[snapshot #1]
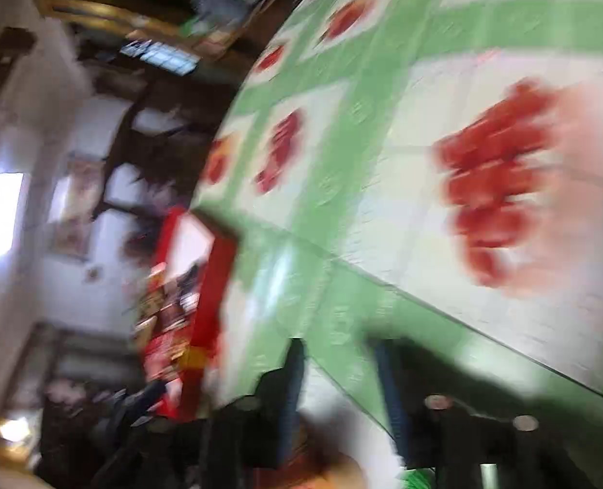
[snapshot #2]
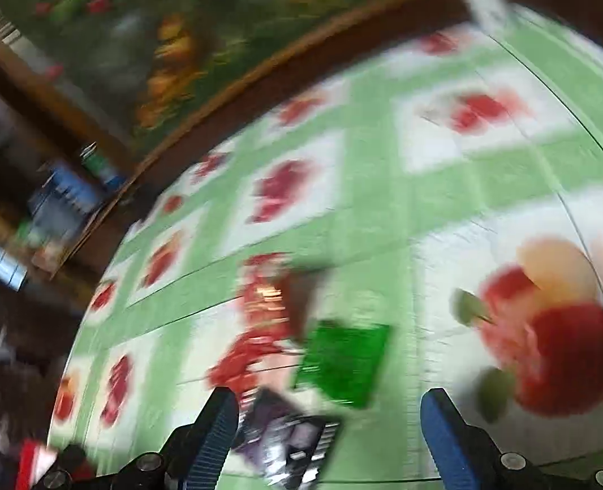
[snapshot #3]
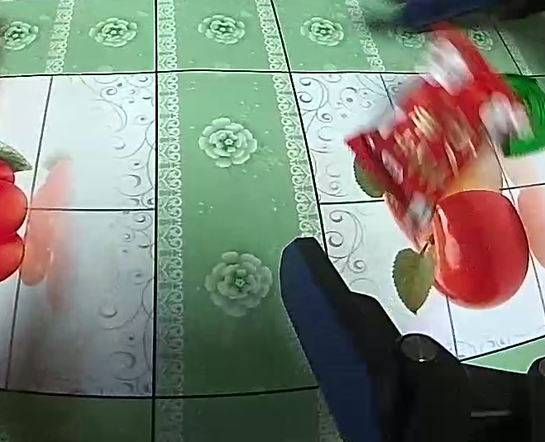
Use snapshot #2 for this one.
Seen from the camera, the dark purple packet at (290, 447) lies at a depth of 163 millimeters.
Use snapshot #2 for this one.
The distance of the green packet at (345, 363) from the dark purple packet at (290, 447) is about 55 millimeters.
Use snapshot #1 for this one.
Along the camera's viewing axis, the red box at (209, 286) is 283 millimeters out.
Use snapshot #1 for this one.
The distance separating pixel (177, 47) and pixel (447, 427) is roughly 2486 millimeters.
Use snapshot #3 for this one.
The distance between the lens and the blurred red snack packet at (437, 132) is 219 millimeters.
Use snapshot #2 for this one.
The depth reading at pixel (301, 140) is 392 millimeters.
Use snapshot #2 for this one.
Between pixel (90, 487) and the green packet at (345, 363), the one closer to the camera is pixel (90, 487).
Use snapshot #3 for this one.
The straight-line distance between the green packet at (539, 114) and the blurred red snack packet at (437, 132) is 63 millimeters.
